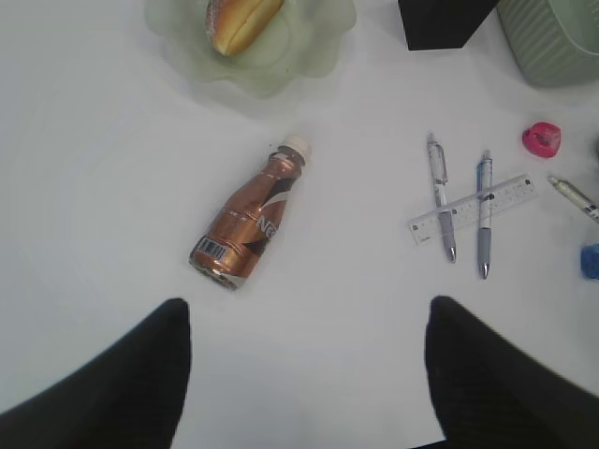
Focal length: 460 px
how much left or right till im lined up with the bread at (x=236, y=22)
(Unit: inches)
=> 2.8 in to the left
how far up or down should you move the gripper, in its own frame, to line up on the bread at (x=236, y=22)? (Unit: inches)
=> 3.2 in up
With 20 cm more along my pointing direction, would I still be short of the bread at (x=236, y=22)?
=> yes
